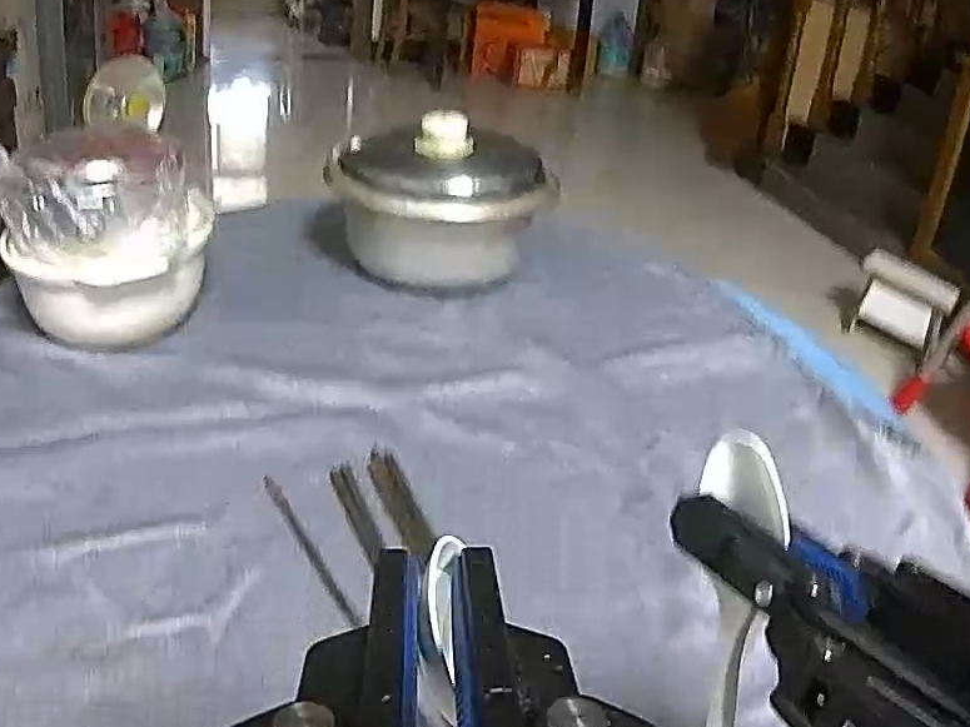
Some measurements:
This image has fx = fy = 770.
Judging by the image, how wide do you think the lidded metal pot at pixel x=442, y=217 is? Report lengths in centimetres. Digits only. 19.4
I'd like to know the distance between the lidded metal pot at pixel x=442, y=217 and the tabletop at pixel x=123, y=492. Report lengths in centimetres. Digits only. 33.4
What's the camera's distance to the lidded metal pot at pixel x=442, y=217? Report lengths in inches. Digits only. 24.5
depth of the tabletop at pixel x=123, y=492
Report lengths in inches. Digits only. 17.7
